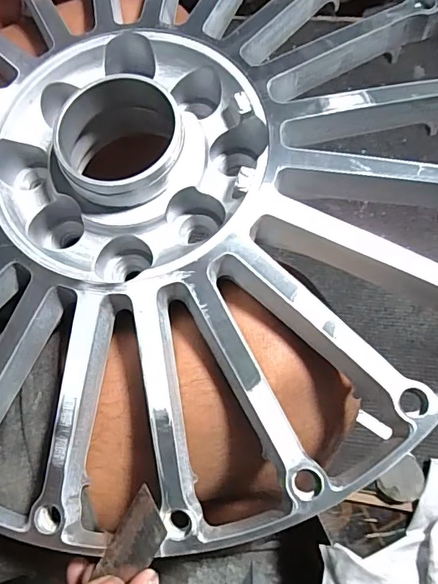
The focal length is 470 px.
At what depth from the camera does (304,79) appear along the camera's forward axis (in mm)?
248

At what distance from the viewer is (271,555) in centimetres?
65.3

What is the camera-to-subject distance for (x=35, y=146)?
0.242m

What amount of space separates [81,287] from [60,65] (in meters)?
0.129

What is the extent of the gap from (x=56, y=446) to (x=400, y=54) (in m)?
0.273

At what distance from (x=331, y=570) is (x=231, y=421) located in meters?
0.383

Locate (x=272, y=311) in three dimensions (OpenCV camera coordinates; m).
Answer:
(0.021, 0.009, 0.223)

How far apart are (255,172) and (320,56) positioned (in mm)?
73

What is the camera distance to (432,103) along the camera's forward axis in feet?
0.798

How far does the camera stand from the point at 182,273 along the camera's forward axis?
8.16 inches

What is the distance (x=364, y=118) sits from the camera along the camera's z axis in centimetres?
24.0

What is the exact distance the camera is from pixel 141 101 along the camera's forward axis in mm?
234

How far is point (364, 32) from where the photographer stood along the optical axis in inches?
9.79

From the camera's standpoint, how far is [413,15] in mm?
256

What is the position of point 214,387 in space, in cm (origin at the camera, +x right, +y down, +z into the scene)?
(-0.6, 4.3, 21.5)

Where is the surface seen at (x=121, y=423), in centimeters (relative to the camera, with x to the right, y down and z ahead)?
(-4.9, 6.2, 21.5)
